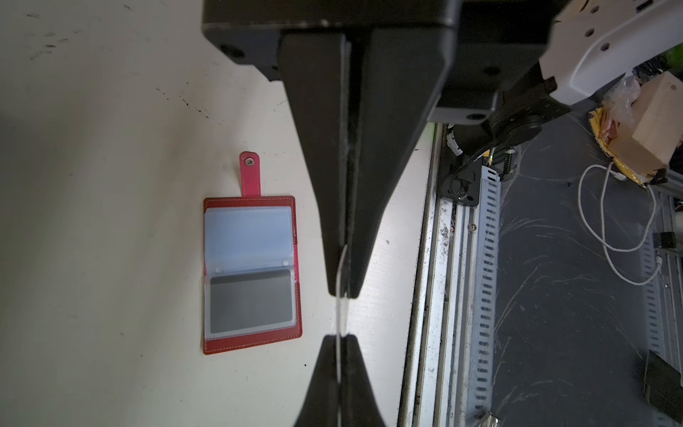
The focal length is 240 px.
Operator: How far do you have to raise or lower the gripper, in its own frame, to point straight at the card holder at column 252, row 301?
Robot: 118 mm down.
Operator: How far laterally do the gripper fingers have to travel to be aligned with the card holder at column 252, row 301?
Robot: 100 mm left.
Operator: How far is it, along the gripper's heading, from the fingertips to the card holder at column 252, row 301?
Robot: 136 mm.
